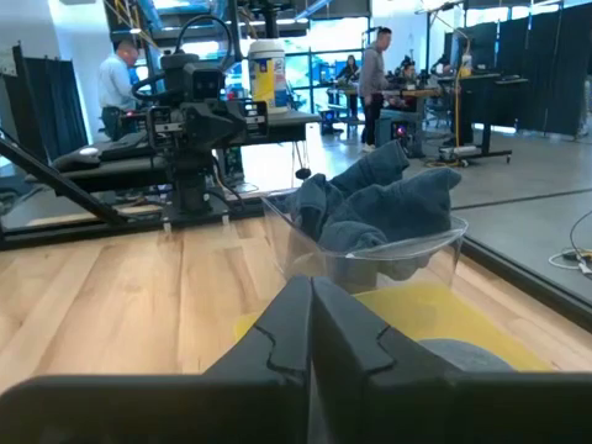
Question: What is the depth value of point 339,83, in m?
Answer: 4.496 m

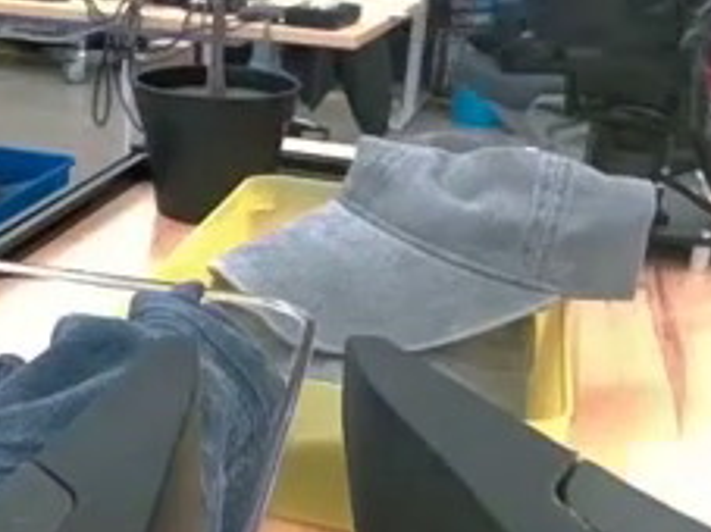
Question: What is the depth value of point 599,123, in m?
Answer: 0.750 m

